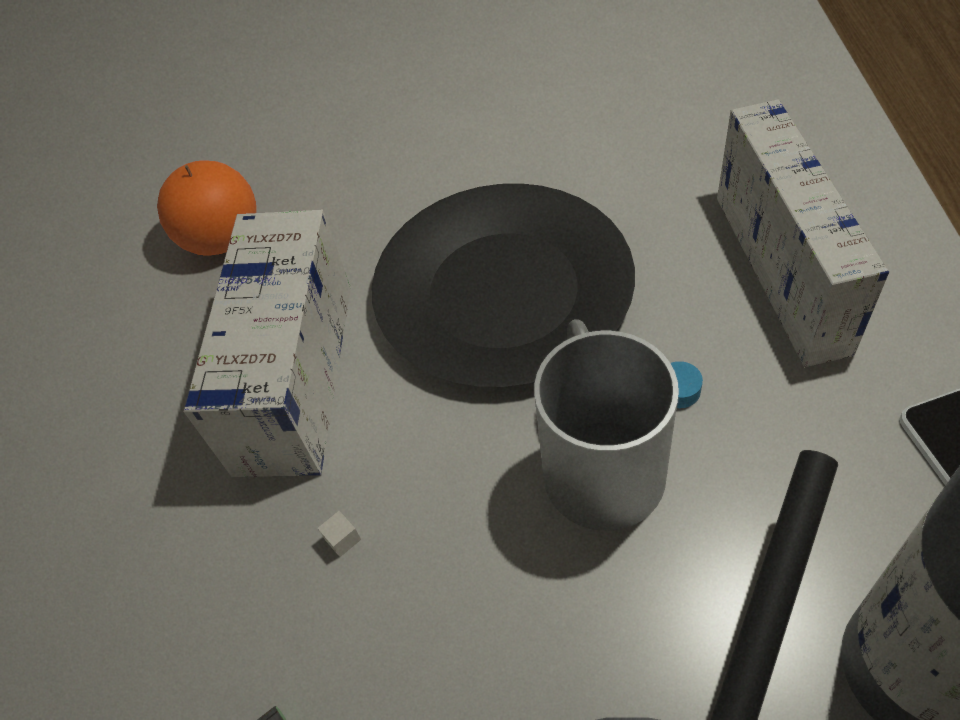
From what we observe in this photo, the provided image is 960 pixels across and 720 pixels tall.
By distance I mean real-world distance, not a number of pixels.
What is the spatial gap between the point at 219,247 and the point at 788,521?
487mm

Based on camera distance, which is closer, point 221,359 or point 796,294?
point 221,359

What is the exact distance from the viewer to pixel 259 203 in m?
0.78

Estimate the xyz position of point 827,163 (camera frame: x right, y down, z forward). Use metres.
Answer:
(0.293, -0.166, 0.733)

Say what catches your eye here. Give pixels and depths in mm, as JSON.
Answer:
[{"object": "plate", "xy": [499, 281], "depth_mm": 693}, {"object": "mug", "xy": [605, 410], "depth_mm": 595}]

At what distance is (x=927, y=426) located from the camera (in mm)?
576

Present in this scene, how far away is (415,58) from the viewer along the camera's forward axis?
2.885 feet

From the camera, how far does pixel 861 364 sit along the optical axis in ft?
2.03

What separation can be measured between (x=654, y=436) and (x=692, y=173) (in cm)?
34.1

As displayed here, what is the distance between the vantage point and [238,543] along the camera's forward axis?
0.59 meters

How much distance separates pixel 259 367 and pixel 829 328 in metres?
0.38

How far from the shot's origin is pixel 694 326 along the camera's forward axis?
65.2cm

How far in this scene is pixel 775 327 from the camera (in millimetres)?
644

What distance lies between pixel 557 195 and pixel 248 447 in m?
0.33

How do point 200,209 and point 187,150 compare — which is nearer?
point 200,209

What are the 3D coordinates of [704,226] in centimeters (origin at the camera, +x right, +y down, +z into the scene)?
(18.3, -10.9, 70.8)

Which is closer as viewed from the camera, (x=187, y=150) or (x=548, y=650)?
(x=548, y=650)

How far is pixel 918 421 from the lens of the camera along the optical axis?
1.897 ft
